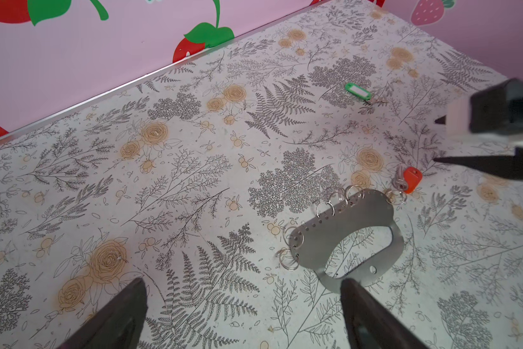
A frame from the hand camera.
> Where is the red-orange key tag left-right relative to the gripper fingers, and how far?
0.243 m to the right.
> The red-orange key tag: how far in front of the fingers, along the direction the hand points?
0.204 m.
